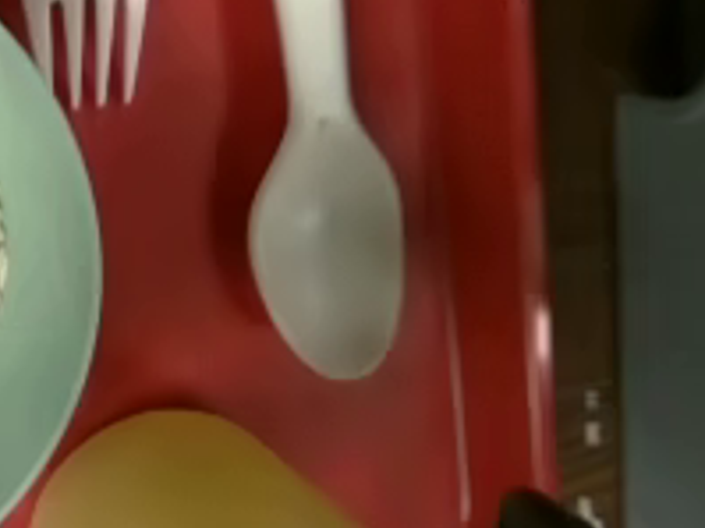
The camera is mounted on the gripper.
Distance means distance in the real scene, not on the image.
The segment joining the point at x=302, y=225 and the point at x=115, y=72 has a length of 4.9cm.
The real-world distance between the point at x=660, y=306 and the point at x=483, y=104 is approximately 6.8cm.
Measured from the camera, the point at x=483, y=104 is 24.1cm away.
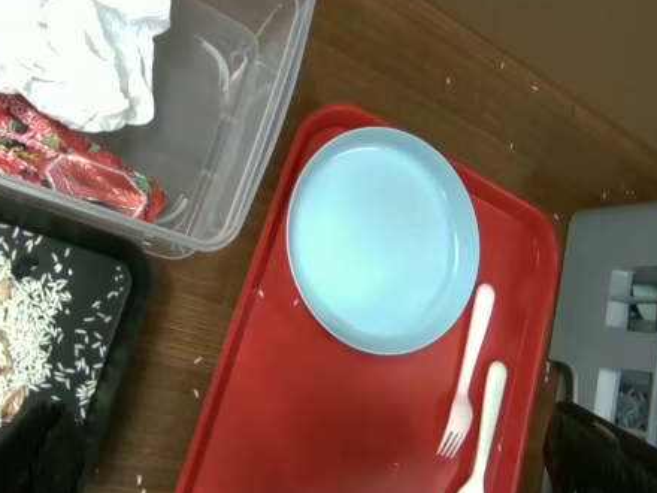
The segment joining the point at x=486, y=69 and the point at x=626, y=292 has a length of 25.1cm.
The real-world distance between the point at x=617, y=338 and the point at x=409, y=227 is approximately 21.5cm.
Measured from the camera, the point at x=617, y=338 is 44.0cm away.
